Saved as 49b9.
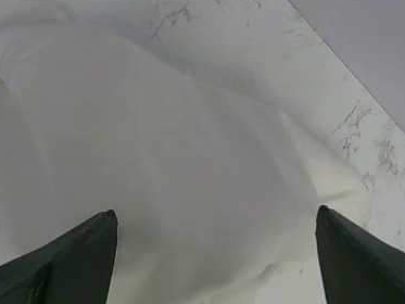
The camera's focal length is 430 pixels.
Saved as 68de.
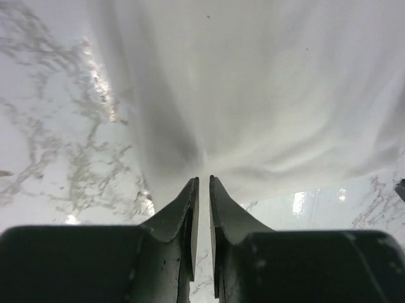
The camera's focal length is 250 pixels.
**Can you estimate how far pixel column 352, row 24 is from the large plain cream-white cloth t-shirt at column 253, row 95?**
Measured in 3D, the distance from the large plain cream-white cloth t-shirt at column 253, row 95 to pixel column 352, row 24 is 69mm.

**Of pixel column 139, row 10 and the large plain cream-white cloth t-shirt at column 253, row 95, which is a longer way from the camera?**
Comparing the large plain cream-white cloth t-shirt at column 253, row 95 and pixel column 139, row 10, the more distant object is the large plain cream-white cloth t-shirt at column 253, row 95.

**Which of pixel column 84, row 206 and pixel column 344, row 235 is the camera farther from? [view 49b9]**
As for pixel column 84, row 206 and pixel column 344, row 235, the farther away is pixel column 84, row 206.

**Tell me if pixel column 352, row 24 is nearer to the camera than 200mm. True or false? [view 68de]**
True

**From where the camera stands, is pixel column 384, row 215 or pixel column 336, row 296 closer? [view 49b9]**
Between pixel column 384, row 215 and pixel column 336, row 296, the lens is nearest to pixel column 336, row 296.

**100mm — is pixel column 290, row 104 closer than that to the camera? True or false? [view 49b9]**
False

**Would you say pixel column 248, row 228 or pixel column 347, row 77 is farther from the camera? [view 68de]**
From the camera's viewpoint, the farther of pixel column 248, row 228 and pixel column 347, row 77 is pixel column 347, row 77.

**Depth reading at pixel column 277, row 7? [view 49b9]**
Measured from the camera, pixel column 277, row 7 is 325mm away.

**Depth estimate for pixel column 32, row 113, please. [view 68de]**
The picture puts pixel column 32, row 113 at a depth of 133mm.

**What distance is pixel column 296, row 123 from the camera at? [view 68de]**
In camera coordinates, pixel column 296, row 123 has a depth of 173mm.

